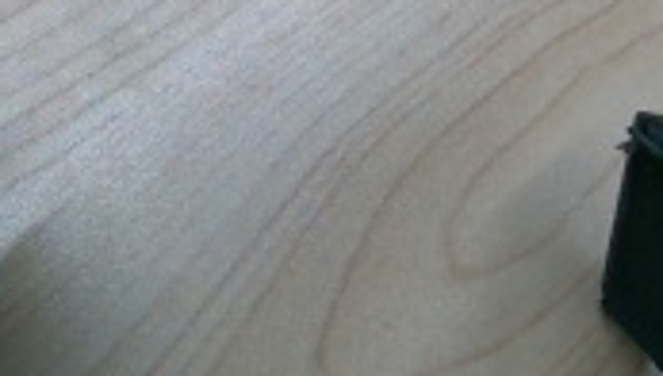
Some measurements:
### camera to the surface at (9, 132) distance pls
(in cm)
11

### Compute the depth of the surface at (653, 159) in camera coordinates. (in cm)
8

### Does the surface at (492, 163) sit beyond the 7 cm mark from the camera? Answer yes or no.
yes

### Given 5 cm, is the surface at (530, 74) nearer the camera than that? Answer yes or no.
no

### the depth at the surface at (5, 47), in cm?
11

